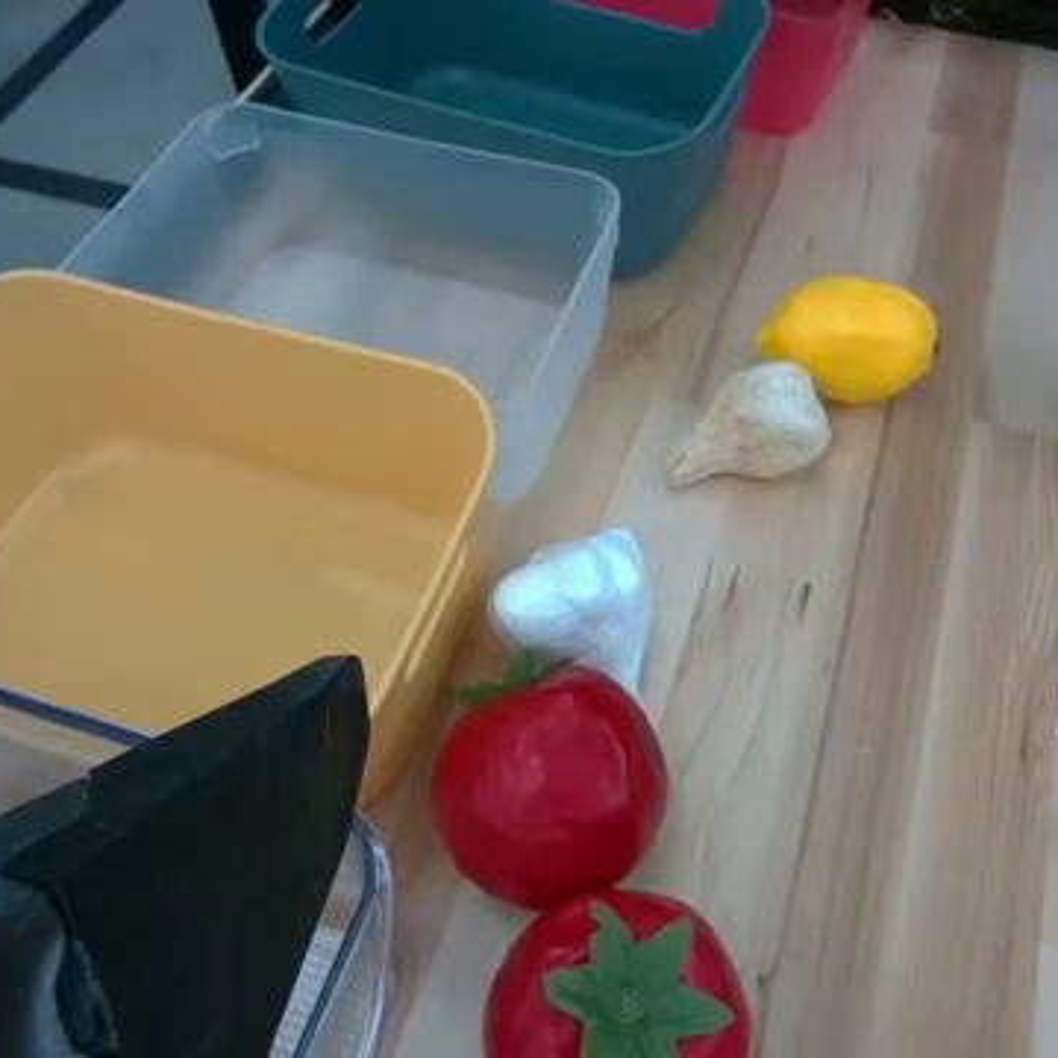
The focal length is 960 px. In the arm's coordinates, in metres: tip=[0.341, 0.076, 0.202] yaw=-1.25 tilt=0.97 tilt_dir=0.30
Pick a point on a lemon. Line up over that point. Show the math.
Lemon: pixel (850, 327)
Where the gripper would land: (656, 969)
Offset right in the image ≈ 0.080 m
Offset up in the image ≈ 0.235 m
Image right, in the arm's axes = (cos(yaw), sin(yaw)) = (cos(-1.25), sin(-1.25)) = (0.315, -0.949)
Image up, in the arm's axes = (-sin(yaw), cos(yaw)) = (0.949, 0.315)
Move = offset right · image right + offset up · image up = 0.080 · (0.315, -0.949) + 0.235 · (0.949, 0.315) = (0.248, -0.002) m
Target = tip + move = (0.341, 0.076) + (0.248, -0.002) = (0.589, 0.074) m
Distance to move = √(0.248² + (-0.002)²) = 0.248 m
Lined up to begin with (within 0.02 m)? 0.248 ≥ 0.02, so no
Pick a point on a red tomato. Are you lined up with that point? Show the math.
Red tomato: pixel (551, 759)
Where the gripper would land: (656, 969)
Offset right in the image ≈ -0.027 m
Offset up in the image ≈ 0.052 m
Image right, in the arm's axes = (cos(yaw), sin(yaw)) = (cos(-1.25), sin(-1.25)) = (0.315, -0.949)
Image up, in the arm's axes = (-sin(yaw), cos(yaw)) = (0.949, 0.315)
Move = offset right · image right + offset up · image up = -0.027 · (0.315, -0.949) + 0.052 · (0.949, 0.315) = (0.041, 0.042) m
Target = tip + move = (0.341, 0.076) + (0.041, 0.042) = (0.382, 0.118) m
Distance to move = √(0.041² + 0.042²) = 0.059 m
Lined up (within 0.02 m)? 0.059 ≥ 0.02, so no
